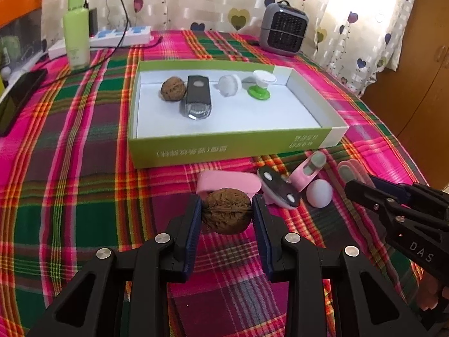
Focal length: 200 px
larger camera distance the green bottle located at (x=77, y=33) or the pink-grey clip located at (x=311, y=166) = green bottle
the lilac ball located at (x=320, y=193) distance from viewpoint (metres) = 0.158
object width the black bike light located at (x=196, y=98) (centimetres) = 2.9
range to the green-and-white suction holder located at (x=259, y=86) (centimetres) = 26.9
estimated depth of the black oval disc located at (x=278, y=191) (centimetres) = 14.7
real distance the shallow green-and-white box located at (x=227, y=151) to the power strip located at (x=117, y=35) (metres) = 0.367
